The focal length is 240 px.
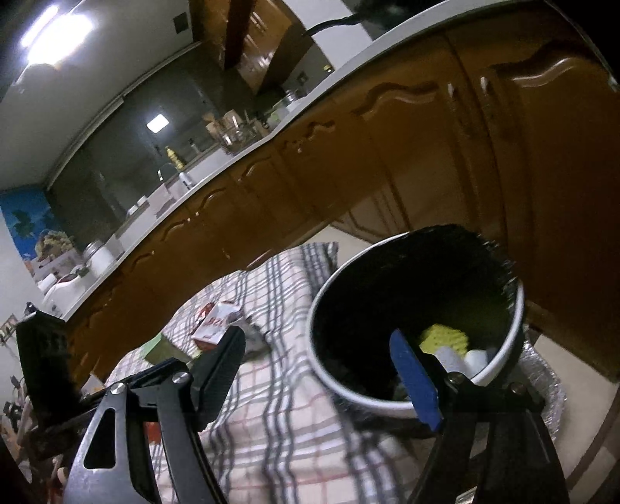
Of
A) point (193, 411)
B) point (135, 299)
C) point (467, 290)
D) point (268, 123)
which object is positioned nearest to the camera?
point (193, 411)

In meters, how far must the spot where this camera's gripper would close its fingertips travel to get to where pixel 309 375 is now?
0.094

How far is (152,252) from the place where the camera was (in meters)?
1.371

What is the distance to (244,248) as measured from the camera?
159.3cm

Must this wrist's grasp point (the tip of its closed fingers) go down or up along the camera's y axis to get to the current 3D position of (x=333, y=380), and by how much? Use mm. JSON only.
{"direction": "down", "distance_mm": 50}

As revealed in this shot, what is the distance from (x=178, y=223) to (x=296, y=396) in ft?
5.027

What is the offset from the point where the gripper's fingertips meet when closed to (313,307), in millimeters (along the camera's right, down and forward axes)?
(-2, 6, 118)

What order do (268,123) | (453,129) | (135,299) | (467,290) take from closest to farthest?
(467,290) → (453,129) → (135,299) → (268,123)

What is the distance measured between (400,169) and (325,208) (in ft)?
2.963

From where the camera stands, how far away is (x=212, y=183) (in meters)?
1.384

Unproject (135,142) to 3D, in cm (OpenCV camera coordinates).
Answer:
(-171.9, -119.3, 156.9)

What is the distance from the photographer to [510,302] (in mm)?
136

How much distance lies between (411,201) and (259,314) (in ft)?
1.862

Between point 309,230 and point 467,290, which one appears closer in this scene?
point 467,290

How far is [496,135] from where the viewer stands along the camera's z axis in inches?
10.95

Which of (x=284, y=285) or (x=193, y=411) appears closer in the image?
(x=193, y=411)

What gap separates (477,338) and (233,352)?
0.307 meters

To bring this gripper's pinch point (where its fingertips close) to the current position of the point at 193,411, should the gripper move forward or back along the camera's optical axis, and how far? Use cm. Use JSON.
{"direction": "back", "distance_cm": 6.7}

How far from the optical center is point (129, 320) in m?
1.136

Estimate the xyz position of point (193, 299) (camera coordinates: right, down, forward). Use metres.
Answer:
(-0.429, 0.119, 0.767)

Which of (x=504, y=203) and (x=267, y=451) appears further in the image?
(x=504, y=203)

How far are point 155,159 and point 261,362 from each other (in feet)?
7.532

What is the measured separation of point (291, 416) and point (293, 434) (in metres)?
0.018

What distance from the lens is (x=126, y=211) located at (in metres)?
1.730

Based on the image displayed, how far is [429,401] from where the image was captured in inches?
2.64

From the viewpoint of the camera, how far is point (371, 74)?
16.08 inches

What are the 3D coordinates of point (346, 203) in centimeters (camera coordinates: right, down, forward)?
(15.8, -31.2, 114.6)
